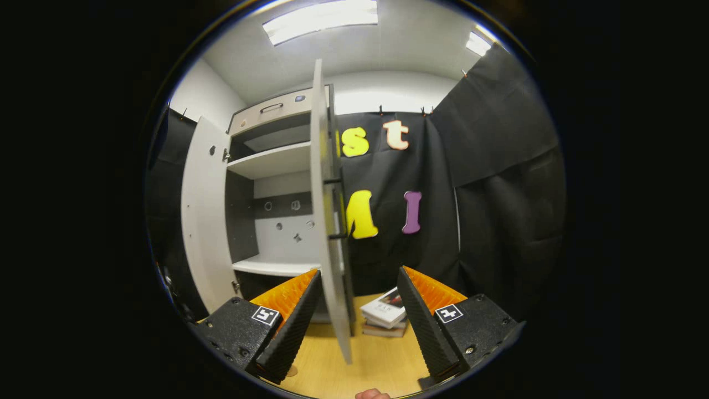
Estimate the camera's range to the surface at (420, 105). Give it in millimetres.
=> about 1037 millimetres
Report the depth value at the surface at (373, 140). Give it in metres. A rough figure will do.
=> about 1.01 metres
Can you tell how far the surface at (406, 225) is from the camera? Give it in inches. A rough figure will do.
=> about 40 inches
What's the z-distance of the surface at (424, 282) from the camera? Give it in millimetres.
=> about 111 millimetres
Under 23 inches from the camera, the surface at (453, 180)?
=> no
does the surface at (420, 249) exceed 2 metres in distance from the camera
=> no
